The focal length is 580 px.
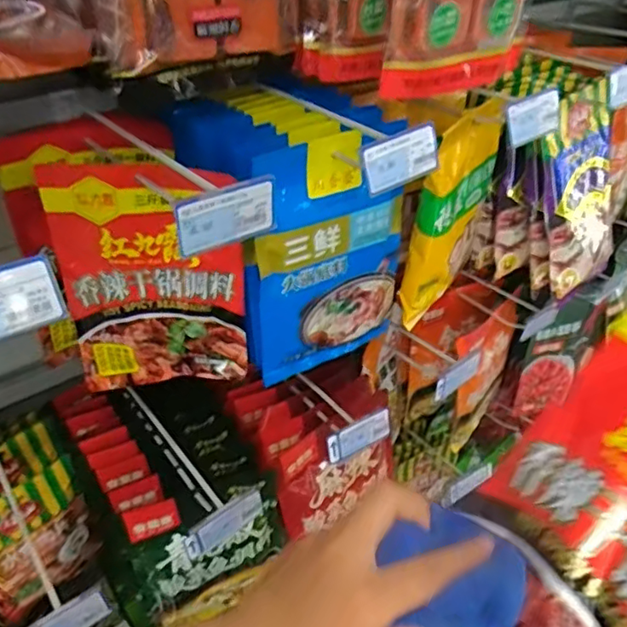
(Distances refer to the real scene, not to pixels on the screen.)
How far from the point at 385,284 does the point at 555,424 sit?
387 millimetres

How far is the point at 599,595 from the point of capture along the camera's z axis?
27.7 cm

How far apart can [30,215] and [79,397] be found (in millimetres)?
310

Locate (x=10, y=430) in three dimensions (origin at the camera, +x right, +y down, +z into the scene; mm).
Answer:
(-406, 157, 780)

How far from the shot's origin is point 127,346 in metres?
0.65

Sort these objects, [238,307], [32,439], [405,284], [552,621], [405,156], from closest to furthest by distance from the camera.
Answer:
1. [552,621]
2. [405,156]
3. [238,307]
4. [405,284]
5. [32,439]

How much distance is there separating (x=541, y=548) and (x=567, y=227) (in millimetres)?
556

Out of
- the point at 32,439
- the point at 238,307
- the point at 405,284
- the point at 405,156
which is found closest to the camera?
the point at 405,156

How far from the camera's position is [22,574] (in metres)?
0.76

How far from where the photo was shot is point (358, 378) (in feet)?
2.77

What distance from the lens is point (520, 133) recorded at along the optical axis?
0.57 metres

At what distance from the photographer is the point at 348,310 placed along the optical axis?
690mm

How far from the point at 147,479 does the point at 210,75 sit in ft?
1.59

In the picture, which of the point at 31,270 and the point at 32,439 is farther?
the point at 32,439

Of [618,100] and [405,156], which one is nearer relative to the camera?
[405,156]

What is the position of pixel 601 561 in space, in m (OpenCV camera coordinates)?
(0.140, 0.120, 0.282)

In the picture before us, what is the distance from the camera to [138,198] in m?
0.55

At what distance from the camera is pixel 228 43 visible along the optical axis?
53.0 centimetres

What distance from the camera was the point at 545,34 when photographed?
100.7cm

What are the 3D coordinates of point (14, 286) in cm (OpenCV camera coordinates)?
(-17.9, -1.6, 34.8)

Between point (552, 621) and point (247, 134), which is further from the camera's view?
point (247, 134)

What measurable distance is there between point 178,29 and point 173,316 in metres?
0.28

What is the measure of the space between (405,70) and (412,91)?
2.0 cm
